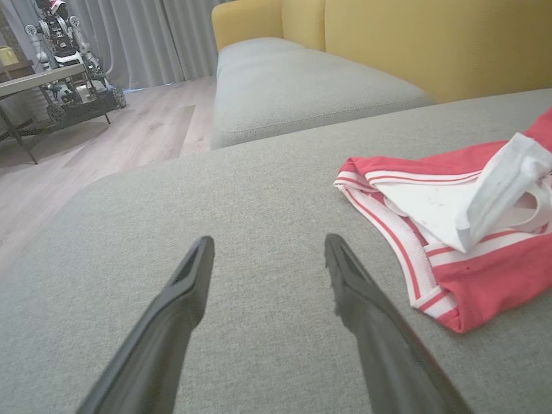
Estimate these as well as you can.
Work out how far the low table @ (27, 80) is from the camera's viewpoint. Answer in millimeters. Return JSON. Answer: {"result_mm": 1580}
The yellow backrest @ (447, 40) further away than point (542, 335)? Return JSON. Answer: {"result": true}
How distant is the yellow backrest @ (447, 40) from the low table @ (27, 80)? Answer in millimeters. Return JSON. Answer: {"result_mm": 2164}
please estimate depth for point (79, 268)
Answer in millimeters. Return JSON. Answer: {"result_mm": 277}
